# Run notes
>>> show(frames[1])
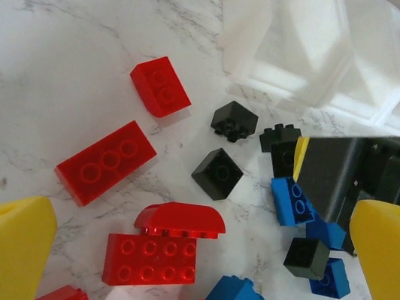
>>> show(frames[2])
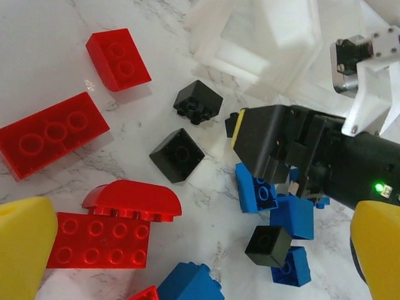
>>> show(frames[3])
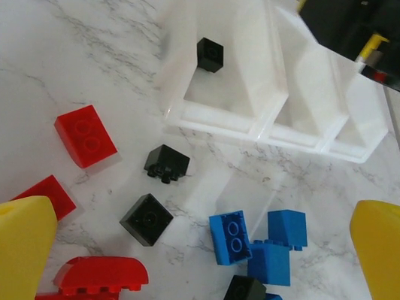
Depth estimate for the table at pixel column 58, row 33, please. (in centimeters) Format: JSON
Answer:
{"result_cm": 28.7}
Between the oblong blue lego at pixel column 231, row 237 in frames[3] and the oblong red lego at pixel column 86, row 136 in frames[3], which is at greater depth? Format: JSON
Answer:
{"result": "oblong blue lego"}
